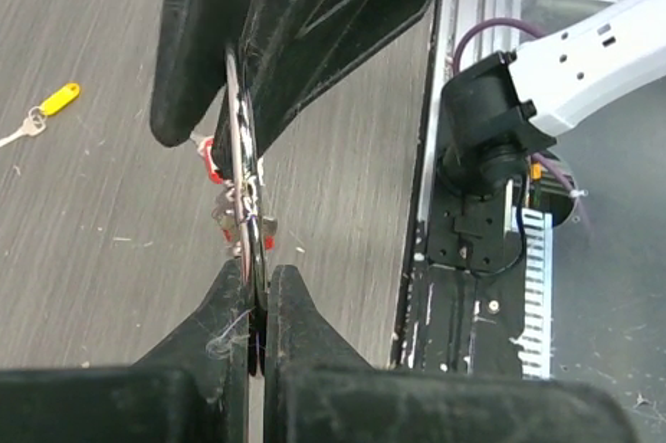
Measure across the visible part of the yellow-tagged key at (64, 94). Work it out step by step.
Real span ≈ 4.8 cm
Edges: (42, 113), (78, 84)
Span in pixels = √((78 − 42)² + (113 − 84)²) = 46 px
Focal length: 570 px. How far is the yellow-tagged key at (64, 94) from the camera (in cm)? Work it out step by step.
Depth = focal length × real span ÷ span in pixels = 570 × 4.8 ÷ 46 = 59.5 cm
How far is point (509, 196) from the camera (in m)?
0.546
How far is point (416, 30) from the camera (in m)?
0.628
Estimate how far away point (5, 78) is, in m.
0.612
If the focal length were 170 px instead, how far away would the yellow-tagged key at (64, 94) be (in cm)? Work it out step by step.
Depth = focal length × real span ÷ span in pixels = 170 × 4.8 ÷ 46 = 17.7 cm
